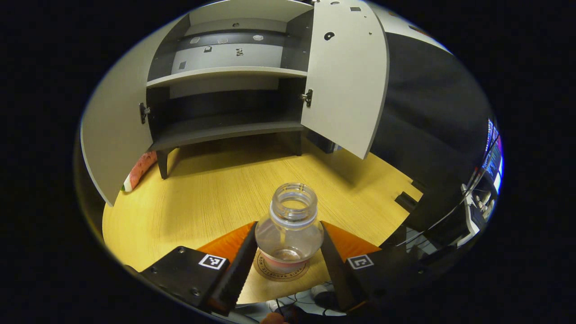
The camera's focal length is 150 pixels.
[request] depth from camera for point 360,93
Use centimeters.
[reply] 21.2 cm
[request] What's the camera's distance to point 268,131? Use centimeters.
[reply] 35.7 cm
[request] What's the length of the vector from point 273,163 to point 260,142? Use centimeters.
[reply] 15.0 cm
[request] From this vantage point, how far off is point 320,205? Use centimeters.
[reply] 29.3 cm
